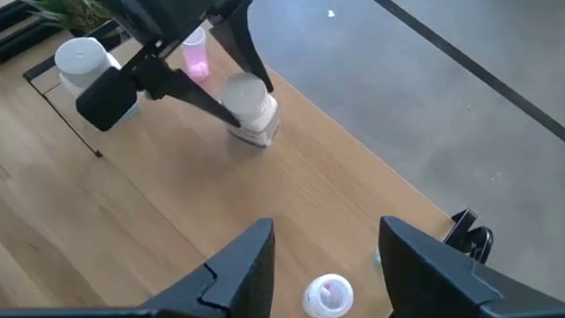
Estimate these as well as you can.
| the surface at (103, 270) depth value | 45.9cm. |
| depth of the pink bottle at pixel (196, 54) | 37.2cm. |
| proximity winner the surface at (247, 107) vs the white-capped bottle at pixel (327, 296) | The white-capped bottle at pixel (327, 296). |
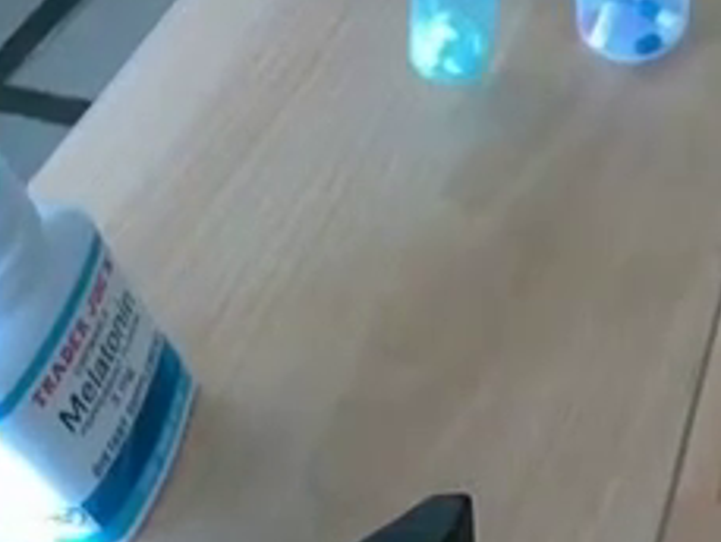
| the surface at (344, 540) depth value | 22.2cm. |
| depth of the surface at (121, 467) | 22.5cm. |
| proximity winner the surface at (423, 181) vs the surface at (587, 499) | The surface at (587, 499). |
